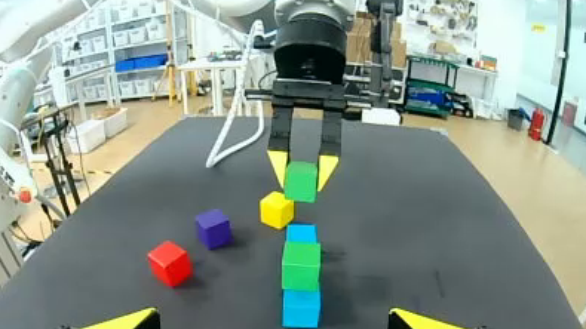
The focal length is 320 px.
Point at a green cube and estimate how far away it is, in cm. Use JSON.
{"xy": [300, 255], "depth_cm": 25.0}
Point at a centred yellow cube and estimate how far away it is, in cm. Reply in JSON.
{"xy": [273, 206], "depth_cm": 37.1}
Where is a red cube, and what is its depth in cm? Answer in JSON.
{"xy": [172, 267], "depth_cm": 28.5}
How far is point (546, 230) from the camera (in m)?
1.58
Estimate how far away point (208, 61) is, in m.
2.27
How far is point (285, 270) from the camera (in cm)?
24.4
